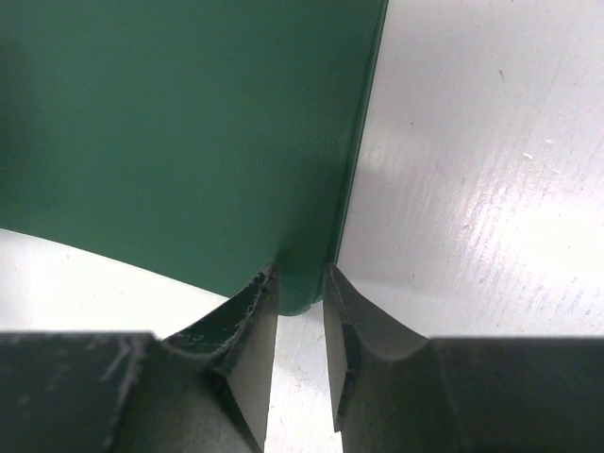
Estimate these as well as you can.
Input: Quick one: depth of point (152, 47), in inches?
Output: about 6.1 in
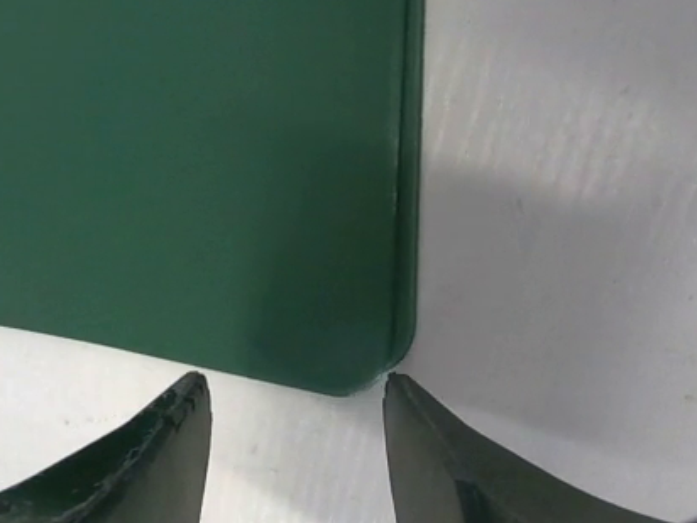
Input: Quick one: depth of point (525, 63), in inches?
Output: about 5.1 in
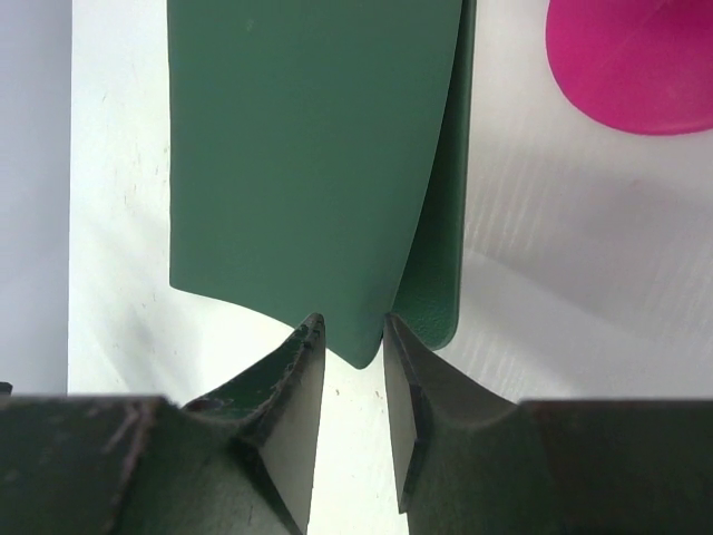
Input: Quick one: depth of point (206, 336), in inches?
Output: about 12.1 in
